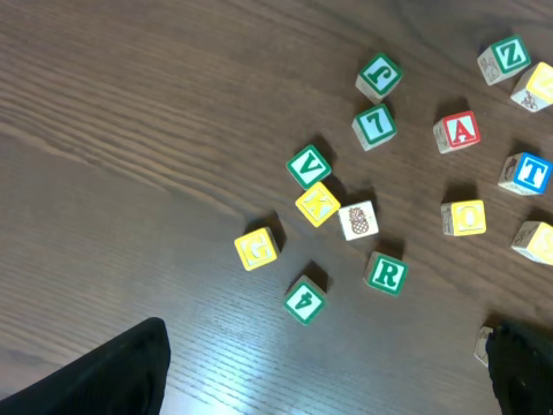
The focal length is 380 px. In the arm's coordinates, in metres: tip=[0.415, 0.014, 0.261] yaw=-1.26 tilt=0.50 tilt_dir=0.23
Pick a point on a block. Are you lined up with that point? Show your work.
Block: at (542, 84)
Going straight down, the gripper lands at: (311, 255)
Error right in the image ~ 0.211 m
Error up in the image ~ 0.159 m
Image right, in the arm's axes = (cos(yaw), sin(yaw)) = (cos(-1.26), sin(-1.26)) = (0.306, -0.952)
Image up, in the arm's axes = (-sin(yaw), cos(yaw)) = (0.952, 0.306)
Move = error right * image right + error up * image up = 0.211 * (0.306, -0.952) + 0.159 * (0.952, 0.306) = (0.216, -0.152) m
Target = tip + move = (0.415, 0.014) + (0.216, -0.152) = (0.631, -0.138) m
Length of the move = sqrt(0.216**2 + (-0.152)**2) = 0.264 m
Lined up (within 0.02 m)? 0.264 >= 0.02, so no
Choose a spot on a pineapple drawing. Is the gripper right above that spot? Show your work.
Pineapple drawing: at (357, 217)
Going straight down, the gripper lands at: (311, 255)
Error right in the image ~ 0.041 m
Error up in the image ~ 0.037 m
Image right, in the arm's axes = (cos(yaw), sin(yaw)) = (cos(-1.26), sin(-1.26)) = (0.306, -0.952)
Image up, in the arm's axes = (-sin(yaw), cos(yaw)) = (0.952, 0.306)
Move = error right * image right + error up * image up = 0.041 * (0.306, -0.952) + 0.037 * (0.952, 0.306) = (0.048, -0.028) m
Target = tip + move = (0.415, 0.014) + (0.048, -0.028) = (0.463, -0.014) m
Length of the move = sqrt(0.048**2 + (-0.028)**2) = 0.056 m
Lined up (within 0.02 m)? 0.056 >= 0.02, so no
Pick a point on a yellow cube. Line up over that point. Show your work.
Yellow cube: at (318, 203)
Going straight down, the gripper lands at: (311, 255)
Error right in the image ~ 0.006 m
Error up in the image ~ 0.048 m
Image right, in the arm's axes = (cos(yaw), sin(yaw)) = (cos(-1.26), sin(-1.26)) = (0.306, -0.952)
Image up, in the arm's axes = (-sin(yaw), cos(yaw)) = (0.952, 0.306)
Move = error right * image right + error up * image up = 0.006 * (0.306, -0.952) + 0.048 * (0.952, 0.306) = (0.048, 0.009) m
Target = tip + move = (0.415, 0.014) + (0.048, 0.009) = (0.463, 0.023) m
Length of the move = sqrt(0.048**2 + 0.009**2) = 0.049 m
Lined up already (within 0.02 m)? 0.049 >= 0.02, so no
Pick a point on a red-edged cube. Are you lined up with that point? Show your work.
Red-edged cube: at (456, 133)
Going straight down, the gripper lands at: (311, 255)
Error right in the image ~ 0.131 m
Error up in the image ~ 0.113 m
Image right, in the arm's axes = (cos(yaw), sin(yaw)) = (cos(-1.26), sin(-1.26)) = (0.306, -0.952)
Image up, in the arm's axes = (-sin(yaw), cos(yaw)) = (0.952, 0.306)
Move = error right * image right + error up * image up = 0.131 * (0.306, -0.952) + 0.113 * (0.952, 0.306) = (0.148, -0.090) m
Target = tip + move = (0.415, 0.014) + (0.148, -0.090) = (0.563, -0.076) m
Length of the move = sqrt(0.148**2 + (-0.090)**2) = 0.173 m
Lined up (within 0.02 m)? 0.173 >= 0.02, so no
